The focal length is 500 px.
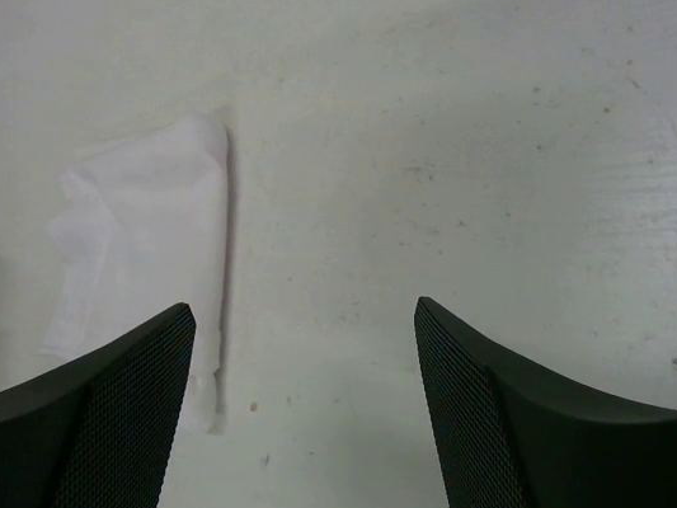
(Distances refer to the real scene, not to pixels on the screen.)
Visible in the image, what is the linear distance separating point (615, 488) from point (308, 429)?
19.9 centimetres

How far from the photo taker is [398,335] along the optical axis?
21.8 cm

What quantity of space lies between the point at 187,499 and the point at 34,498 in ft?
0.802

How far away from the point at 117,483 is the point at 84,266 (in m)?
0.312

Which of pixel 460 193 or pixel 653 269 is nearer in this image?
pixel 653 269

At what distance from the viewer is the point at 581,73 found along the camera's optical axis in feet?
0.612

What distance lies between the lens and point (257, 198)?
0.903ft

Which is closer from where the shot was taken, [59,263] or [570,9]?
[570,9]

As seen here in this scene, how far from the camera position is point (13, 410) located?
7.1cm

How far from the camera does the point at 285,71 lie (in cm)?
27.3

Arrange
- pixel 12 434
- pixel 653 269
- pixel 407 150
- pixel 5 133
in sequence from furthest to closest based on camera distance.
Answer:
pixel 5 133
pixel 407 150
pixel 653 269
pixel 12 434

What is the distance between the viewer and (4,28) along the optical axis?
1.719 feet

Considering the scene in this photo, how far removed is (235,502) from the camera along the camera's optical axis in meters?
0.261

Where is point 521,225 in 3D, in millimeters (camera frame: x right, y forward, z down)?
(70, 193, -11)

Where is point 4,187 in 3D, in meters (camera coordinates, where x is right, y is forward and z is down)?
(-0.329, 0.475, -0.066)

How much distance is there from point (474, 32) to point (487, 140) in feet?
0.160

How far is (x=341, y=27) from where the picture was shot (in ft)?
0.834

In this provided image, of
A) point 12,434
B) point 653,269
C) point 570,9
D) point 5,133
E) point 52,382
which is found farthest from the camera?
point 5,133

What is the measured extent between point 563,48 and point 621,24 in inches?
0.78

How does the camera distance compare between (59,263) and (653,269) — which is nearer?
(653,269)

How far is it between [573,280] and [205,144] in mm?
195

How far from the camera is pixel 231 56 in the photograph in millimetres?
300

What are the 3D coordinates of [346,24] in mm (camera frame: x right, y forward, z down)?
(4, 253, -117)
